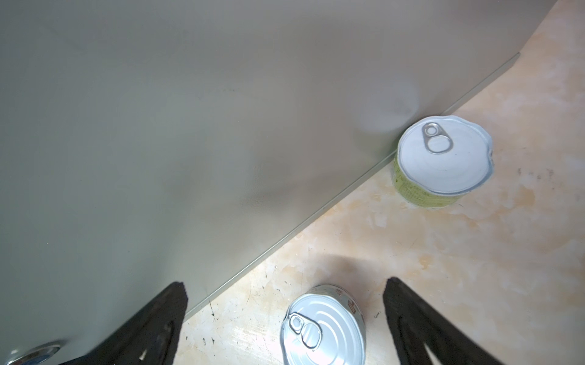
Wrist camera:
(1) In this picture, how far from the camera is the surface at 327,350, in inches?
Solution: 6.9
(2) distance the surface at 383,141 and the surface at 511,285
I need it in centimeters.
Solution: 16.9
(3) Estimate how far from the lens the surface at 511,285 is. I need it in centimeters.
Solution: 19.0
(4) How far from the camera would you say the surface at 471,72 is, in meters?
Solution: 0.201
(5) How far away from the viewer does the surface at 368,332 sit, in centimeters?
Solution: 21.7
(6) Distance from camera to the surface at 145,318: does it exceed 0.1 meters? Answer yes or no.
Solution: no
